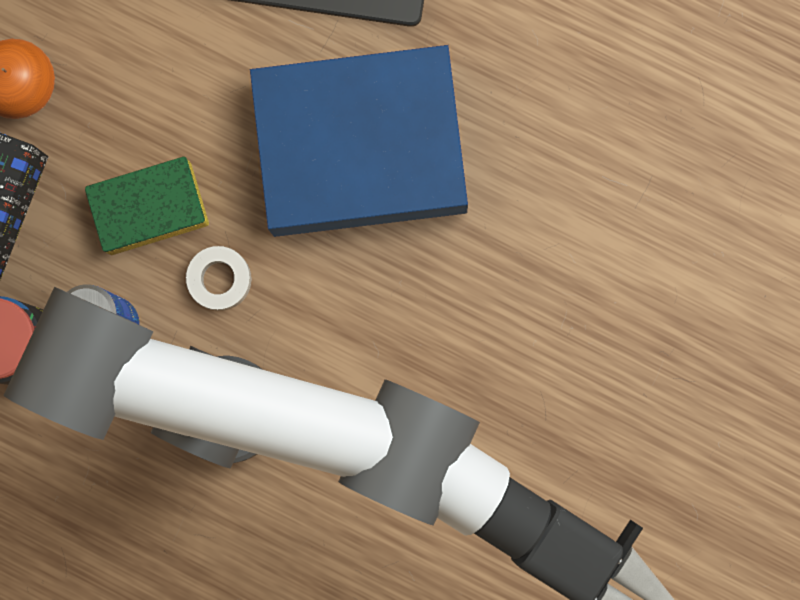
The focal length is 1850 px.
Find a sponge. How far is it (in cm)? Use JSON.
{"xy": [146, 206], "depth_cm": 173.2}
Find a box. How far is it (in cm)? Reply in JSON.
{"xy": [359, 141], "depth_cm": 170.3}
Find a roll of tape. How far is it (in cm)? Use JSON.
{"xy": [199, 272], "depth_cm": 174.2}
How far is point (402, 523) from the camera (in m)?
1.74
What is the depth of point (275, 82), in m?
1.71
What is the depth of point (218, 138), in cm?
177.2
